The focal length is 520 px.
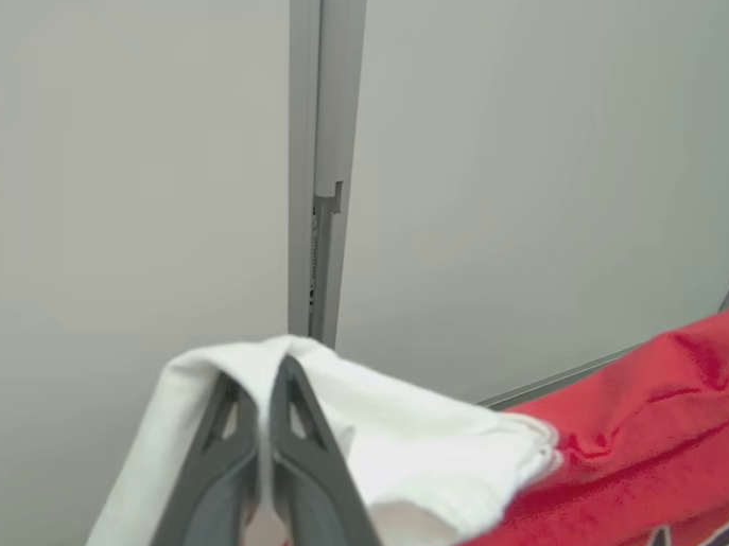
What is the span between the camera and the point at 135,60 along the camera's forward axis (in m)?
0.368

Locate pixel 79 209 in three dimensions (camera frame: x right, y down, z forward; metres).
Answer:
(-0.223, -0.052, 0.384)

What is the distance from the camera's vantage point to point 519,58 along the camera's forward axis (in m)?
0.575

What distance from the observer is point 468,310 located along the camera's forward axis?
72.6cm

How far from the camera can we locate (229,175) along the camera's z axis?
0.449 metres

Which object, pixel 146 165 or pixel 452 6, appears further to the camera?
pixel 452 6

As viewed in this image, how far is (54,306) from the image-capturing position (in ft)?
1.319

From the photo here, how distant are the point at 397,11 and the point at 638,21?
32.5cm

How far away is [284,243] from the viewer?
51.5 cm

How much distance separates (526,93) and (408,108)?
0.153m

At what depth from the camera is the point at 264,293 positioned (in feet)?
1.719

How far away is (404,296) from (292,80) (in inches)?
11.53

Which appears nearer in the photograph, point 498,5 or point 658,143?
point 498,5

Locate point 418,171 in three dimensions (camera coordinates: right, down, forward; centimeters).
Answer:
(5.3, -10.4, 56.8)

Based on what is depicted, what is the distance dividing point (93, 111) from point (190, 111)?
74 millimetres

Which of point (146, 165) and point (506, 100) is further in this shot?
point (506, 100)

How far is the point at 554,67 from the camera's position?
609 millimetres

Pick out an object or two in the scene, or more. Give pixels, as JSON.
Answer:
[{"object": "white sleeve fabric", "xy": [403, 457]}]
